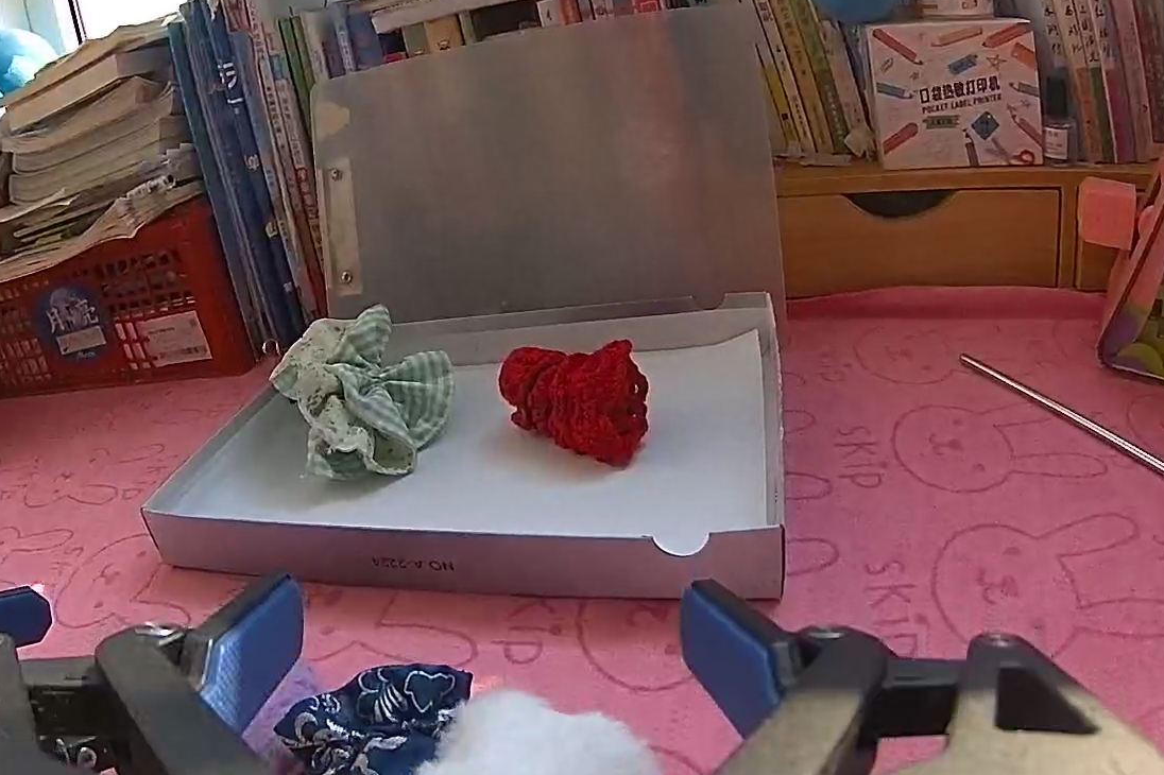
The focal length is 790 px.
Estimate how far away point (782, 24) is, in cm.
47.7
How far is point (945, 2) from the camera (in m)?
0.40
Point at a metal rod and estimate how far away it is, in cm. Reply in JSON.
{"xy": [1136, 454], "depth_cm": 27.9}
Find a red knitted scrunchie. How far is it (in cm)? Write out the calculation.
Position in the image: (578, 403)
Edges: (512, 412), (645, 401)
Size in the image = √((645 - 512)² + (412 - 401)²) = 133 px
Physical size ≈ 6.8 cm
Distance = focal length × physical size / size in the image = 790 × 6.8 / 133 = 40.4 cm
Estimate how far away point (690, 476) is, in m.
0.35
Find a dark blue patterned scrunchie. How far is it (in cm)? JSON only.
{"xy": [376, 727], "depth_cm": 21.2}
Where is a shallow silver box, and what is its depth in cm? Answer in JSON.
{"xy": [466, 563], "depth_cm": 30.4}
